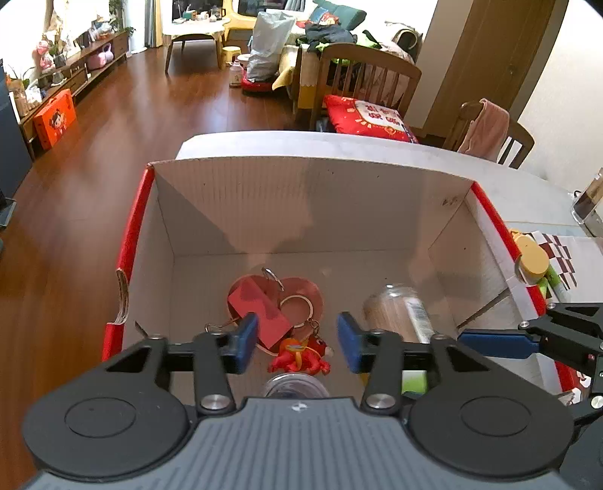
- How far from the camera would you say pixel x=162, y=347 is?
- Depth: 0.09 meters.
- Which is closer to where the photo was taken from, pixel x=213, y=97 or pixel x=121, y=48?
- Pixel x=213, y=97, I think.
- Distance from pixel x=162, y=347 to pixel x=87, y=132?
- Roughly 2.34 meters in a straight line.
- Estimate how far pixel x=273, y=326 lies from pixel x=121, y=48 in the physical scene.
- I'd say 4.14 meters.
